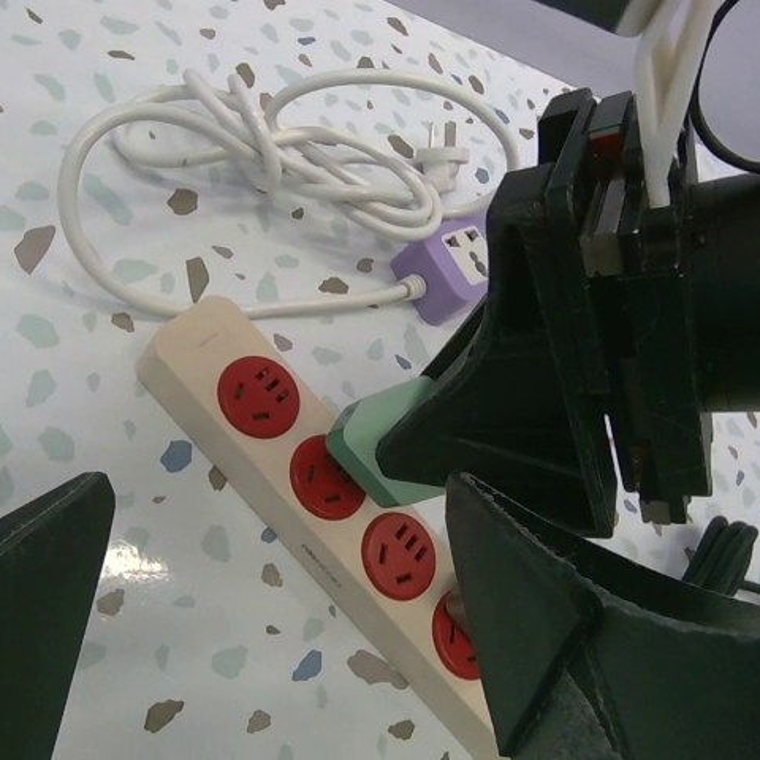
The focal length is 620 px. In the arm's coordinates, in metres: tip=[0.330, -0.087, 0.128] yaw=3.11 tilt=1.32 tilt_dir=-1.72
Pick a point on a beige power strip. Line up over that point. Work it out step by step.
Beige power strip: pixel (254, 418)
Spot straight below the gripper: (162, 565)
Error right in the picture ~ 0.025 m
Error up in the picture ~ 0.056 m
Picture right, in the arm's axes = (cos(yaw), sin(yaw)) = (cos(3.11), sin(3.11)) = (-1.000, 0.032)
Picture up, in the arm's axes = (-sin(yaw), cos(yaw)) = (-0.032, -1.000)
Move = error right * picture right + error up * picture up = 0.025 * (-1.000, 0.032) + 0.056 * (-0.032, -1.000) = (-0.027, -0.055) m
Goal = tip + move = (0.330, -0.087) + (-0.027, -0.055) = (0.303, -0.142) m
Distance to move = sqrt((-0.027)**2 + (-0.055)**2) = 0.061 m
Already lined up (within 0.02 m)? 0.061 >= 0.02, so no
